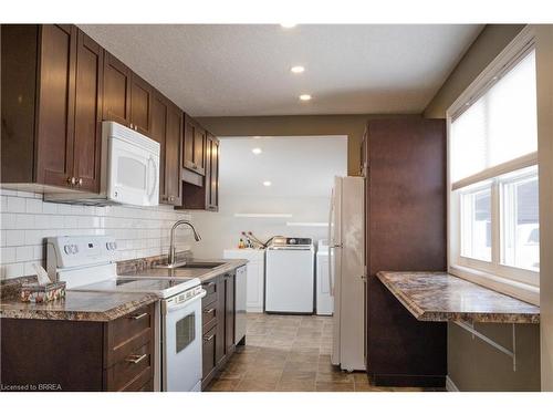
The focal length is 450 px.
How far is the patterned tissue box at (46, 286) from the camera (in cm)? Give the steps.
Edge pixels: (21, 287), (66, 287)
Real size ≈ 21.2 cm
Apparent size = 66 - 21 = 45 px
Depth = focal length · real size / apparent size = 450 · 21.2 / 45 = 212.0 cm
